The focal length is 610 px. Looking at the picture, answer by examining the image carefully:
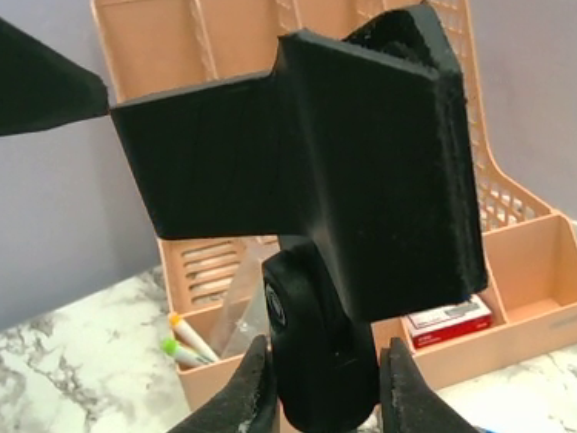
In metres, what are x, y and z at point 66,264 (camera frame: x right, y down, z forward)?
(-0.237, 0.053, 0.683)

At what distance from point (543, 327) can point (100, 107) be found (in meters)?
0.372

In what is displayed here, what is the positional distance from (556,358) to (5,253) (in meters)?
0.541

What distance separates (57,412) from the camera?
0.502 metres

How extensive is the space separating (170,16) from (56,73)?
40.5cm

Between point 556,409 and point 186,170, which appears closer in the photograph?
point 186,170

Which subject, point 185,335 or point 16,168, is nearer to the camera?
point 185,335

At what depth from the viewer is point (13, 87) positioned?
215mm

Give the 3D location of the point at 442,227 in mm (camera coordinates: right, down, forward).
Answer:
(18, 1, 70)

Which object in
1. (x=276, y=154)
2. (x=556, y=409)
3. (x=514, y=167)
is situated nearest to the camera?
(x=276, y=154)

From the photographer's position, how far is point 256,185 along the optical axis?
104 millimetres

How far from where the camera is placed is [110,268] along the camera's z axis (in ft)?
2.332

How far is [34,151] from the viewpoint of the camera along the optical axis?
2.084 feet

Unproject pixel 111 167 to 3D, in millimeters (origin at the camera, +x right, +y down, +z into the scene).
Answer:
(-186, -51, 678)

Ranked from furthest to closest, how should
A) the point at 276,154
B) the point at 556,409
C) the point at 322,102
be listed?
the point at 556,409
the point at 276,154
the point at 322,102

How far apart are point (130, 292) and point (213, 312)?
23.5 centimetres

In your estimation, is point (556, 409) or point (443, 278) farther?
point (556, 409)

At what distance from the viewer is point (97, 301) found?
639 millimetres

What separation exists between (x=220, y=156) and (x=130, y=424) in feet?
1.395

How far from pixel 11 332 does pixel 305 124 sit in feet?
2.023

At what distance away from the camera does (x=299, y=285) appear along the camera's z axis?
11.5cm

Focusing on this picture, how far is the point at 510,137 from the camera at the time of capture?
69.4 cm

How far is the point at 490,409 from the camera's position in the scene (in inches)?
16.74
